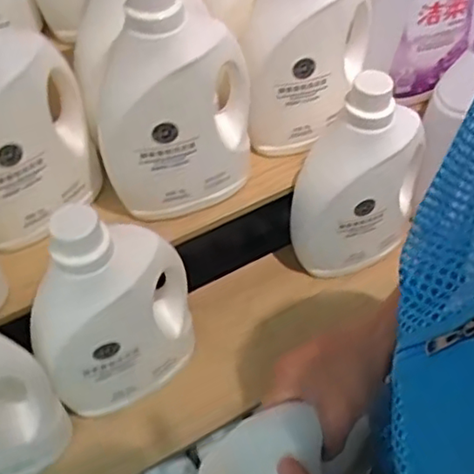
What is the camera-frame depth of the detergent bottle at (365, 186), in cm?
84.2
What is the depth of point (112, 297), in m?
0.666
